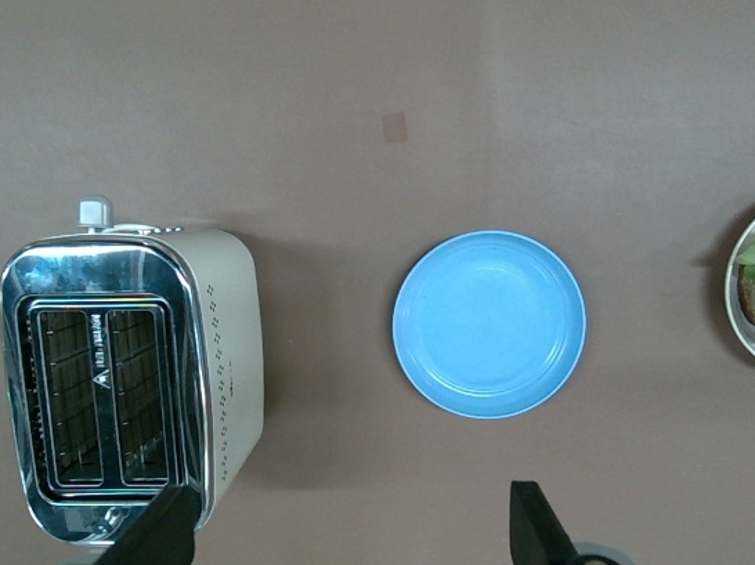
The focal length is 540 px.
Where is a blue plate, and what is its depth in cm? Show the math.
Pixel: (490, 322)
Edges: (393, 324), (585, 324)
Apparent size = 585 - 393 = 192 px
True size ~ 19.9 cm
Depth = focal length * true size / apparent size = 540 * 19.9 / 192 = 56.0 cm
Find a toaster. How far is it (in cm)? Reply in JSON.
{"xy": [130, 322], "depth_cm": 41.8}
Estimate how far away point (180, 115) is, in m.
0.551
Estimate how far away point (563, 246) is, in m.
0.563
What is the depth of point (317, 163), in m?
0.555
